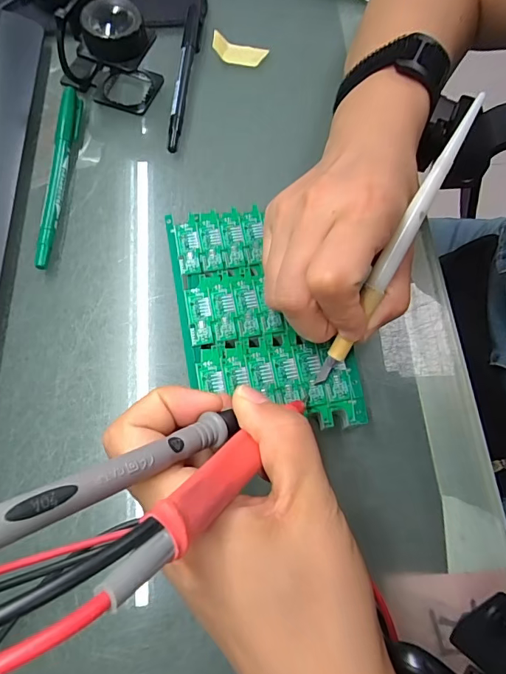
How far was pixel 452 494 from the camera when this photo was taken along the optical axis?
0.229m

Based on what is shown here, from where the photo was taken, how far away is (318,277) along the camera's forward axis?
0.174 metres

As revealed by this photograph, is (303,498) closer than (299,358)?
Yes

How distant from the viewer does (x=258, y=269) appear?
0.815 feet

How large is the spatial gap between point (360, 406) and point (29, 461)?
0.176 metres

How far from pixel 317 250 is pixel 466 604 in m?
0.188

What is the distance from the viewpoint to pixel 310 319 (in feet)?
0.651

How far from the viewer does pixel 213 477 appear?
0.125 metres

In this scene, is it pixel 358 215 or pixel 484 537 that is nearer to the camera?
pixel 358 215

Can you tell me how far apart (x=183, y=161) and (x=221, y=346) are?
0.485ft

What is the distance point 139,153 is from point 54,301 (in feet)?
0.399

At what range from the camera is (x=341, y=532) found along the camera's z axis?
14.1 cm

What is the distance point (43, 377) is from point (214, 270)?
11.4cm

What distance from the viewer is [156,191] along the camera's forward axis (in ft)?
0.941

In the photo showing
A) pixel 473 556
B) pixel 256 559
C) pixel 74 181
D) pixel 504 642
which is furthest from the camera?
pixel 74 181

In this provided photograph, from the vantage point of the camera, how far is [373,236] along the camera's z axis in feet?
0.586

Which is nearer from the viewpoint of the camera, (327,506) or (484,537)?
(327,506)

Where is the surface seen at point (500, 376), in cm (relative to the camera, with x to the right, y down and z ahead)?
(21.0, 3.3, 36.1)

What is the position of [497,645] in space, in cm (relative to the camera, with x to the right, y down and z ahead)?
(9.2, 11.7, 16.1)

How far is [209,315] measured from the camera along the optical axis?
0.235 metres

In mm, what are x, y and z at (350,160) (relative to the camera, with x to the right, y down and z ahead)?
(49, -88, 213)

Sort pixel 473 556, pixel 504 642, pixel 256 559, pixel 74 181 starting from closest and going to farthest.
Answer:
pixel 256 559
pixel 504 642
pixel 473 556
pixel 74 181

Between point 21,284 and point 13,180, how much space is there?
0.247 ft
